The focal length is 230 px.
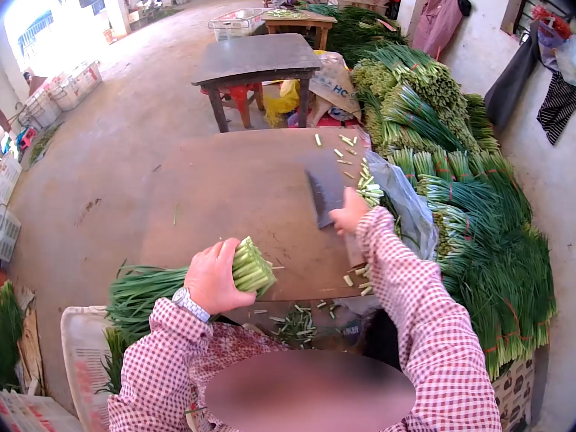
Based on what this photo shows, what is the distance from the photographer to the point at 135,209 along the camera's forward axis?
0.950 m

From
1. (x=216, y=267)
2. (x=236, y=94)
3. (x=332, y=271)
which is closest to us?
(x=216, y=267)

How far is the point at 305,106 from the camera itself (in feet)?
3.419

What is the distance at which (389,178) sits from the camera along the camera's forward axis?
2.422 ft

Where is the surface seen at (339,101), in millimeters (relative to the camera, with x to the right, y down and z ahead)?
(287, -645, 1152)

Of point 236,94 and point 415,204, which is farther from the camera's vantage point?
point 236,94

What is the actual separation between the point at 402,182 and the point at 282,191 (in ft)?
1.398

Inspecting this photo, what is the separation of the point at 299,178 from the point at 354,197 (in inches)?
6.76

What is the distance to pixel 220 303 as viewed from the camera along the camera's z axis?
304 mm

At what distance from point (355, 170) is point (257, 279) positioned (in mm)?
386

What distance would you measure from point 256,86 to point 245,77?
0.340 meters

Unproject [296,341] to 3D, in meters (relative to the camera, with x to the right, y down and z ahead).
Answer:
(0.028, 0.453, 0.742)

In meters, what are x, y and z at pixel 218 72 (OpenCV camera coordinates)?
(-0.290, -0.604, 0.794)

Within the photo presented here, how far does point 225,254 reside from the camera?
33.5 centimetres

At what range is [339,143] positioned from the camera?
61.3 cm

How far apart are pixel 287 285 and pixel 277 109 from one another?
3.438 feet

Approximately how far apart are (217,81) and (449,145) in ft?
3.671

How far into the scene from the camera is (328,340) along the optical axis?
2.407ft

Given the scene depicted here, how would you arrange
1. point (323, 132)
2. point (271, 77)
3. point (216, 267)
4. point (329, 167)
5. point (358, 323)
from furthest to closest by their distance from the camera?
point (271, 77) → point (358, 323) → point (323, 132) → point (329, 167) → point (216, 267)

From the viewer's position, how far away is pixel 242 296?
1.082 feet

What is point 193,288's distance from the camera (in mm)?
302

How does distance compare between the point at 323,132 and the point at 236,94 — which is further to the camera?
the point at 236,94

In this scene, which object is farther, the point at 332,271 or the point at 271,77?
the point at 271,77
